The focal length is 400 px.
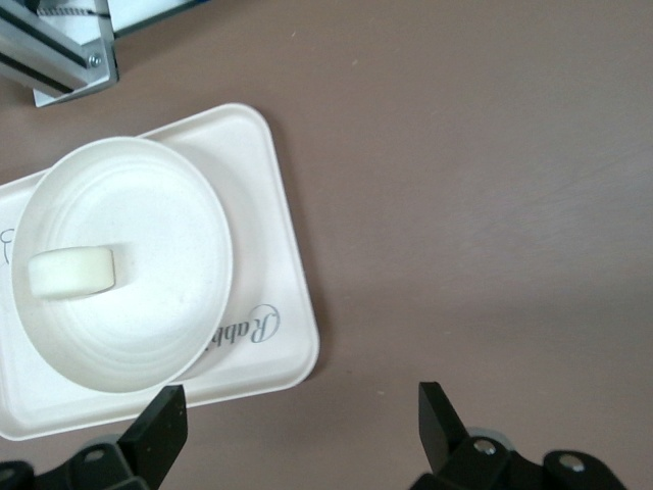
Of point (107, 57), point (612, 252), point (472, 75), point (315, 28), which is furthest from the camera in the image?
point (107, 57)

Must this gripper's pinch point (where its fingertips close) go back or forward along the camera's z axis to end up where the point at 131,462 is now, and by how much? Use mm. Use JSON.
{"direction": "back", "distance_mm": 54}

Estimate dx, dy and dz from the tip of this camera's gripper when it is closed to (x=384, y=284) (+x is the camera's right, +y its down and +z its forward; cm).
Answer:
(5.0, -3.3, 11.9)

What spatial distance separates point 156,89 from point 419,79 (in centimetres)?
21.7

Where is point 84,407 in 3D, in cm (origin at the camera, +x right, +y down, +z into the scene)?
(-20.5, 13.5, 32.7)

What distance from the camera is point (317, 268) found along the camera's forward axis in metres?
0.293

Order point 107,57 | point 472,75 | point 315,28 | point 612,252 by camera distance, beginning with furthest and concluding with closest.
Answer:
point 107,57 → point 315,28 → point 472,75 → point 612,252

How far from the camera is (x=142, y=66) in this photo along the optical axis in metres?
0.335

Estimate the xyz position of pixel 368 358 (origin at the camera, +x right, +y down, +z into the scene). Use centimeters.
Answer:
(2.8, 8.0, 28.2)

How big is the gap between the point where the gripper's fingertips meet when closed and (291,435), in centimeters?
15.1

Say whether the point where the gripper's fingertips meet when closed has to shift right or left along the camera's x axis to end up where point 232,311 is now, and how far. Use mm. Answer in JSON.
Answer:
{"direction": "left", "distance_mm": 63}

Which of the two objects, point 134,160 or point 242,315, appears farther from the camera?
point 134,160

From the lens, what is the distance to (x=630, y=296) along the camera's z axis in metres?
0.249

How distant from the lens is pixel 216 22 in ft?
1.057

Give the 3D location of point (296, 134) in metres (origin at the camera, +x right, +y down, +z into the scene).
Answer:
(-0.025, -0.086, 0.302)

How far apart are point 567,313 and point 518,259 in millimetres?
46

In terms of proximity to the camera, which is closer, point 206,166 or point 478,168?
point 478,168

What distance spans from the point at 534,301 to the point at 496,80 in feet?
0.507

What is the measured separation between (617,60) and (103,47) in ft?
1.286

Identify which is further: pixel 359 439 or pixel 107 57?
pixel 107 57

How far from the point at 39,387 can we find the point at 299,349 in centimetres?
23.8

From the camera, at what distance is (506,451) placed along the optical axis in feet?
0.335

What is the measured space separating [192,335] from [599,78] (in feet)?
1.114

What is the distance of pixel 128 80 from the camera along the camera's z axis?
13.30 inches

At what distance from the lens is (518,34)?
0.892ft

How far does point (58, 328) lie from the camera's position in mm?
335

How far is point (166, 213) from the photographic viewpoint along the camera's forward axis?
317 millimetres
